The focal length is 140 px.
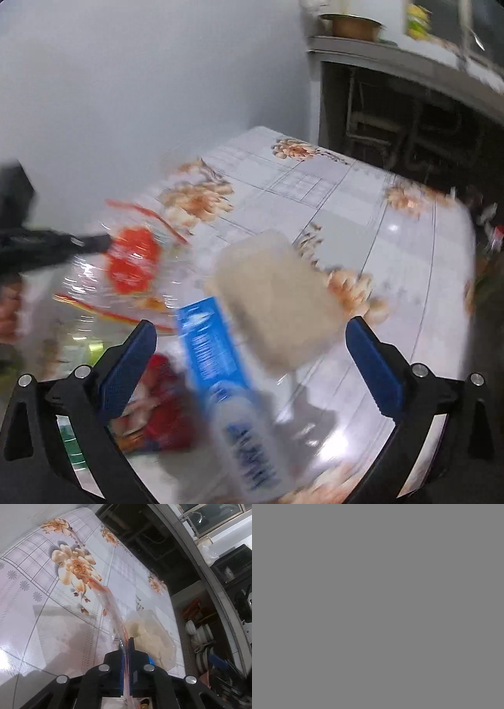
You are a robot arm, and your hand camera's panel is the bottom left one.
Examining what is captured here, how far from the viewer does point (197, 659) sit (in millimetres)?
862

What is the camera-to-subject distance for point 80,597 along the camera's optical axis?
0.222 m

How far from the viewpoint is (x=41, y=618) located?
147mm

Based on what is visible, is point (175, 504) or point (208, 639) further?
point (175, 504)

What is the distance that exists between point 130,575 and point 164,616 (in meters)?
0.194

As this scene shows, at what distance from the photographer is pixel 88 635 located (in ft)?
0.658

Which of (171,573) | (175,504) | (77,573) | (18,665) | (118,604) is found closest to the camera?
(18,665)

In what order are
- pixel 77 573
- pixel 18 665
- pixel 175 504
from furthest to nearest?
pixel 175 504, pixel 77 573, pixel 18 665

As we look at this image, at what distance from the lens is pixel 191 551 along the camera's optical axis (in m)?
0.948

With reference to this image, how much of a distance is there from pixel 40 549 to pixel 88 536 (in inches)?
7.29

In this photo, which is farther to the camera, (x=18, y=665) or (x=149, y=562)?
(x=149, y=562)

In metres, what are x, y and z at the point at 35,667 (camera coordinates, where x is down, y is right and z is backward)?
(0.068, -0.102, -0.114)

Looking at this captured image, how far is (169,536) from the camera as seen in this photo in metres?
0.985

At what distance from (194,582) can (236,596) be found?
0.423m

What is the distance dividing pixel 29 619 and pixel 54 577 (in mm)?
85

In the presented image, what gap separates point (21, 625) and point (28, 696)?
0.080 m

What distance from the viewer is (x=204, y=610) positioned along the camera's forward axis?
3.753 feet

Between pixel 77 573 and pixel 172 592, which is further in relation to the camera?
pixel 172 592

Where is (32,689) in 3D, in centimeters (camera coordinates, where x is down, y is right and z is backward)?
(8.8, -10.1, -9.7)

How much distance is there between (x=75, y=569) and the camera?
0.238 m

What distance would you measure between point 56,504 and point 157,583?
1.705 ft

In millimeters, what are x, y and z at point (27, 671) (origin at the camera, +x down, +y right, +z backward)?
(70, -107, -104)

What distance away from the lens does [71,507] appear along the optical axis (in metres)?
0.328
